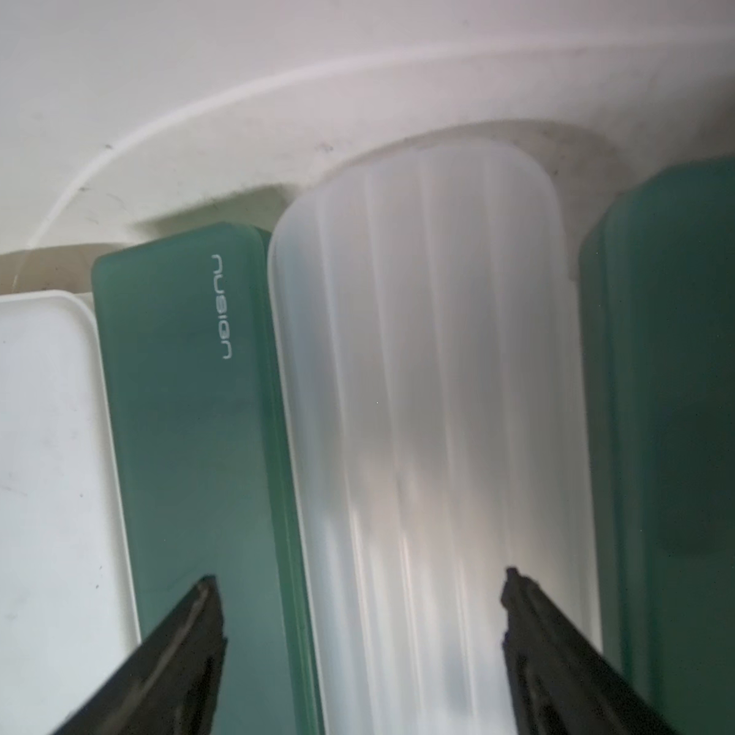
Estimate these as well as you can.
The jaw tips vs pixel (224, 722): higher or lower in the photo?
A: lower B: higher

B

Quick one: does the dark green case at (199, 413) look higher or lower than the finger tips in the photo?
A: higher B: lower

A

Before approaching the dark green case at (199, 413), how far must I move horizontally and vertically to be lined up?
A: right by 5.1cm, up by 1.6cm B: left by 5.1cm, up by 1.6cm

B

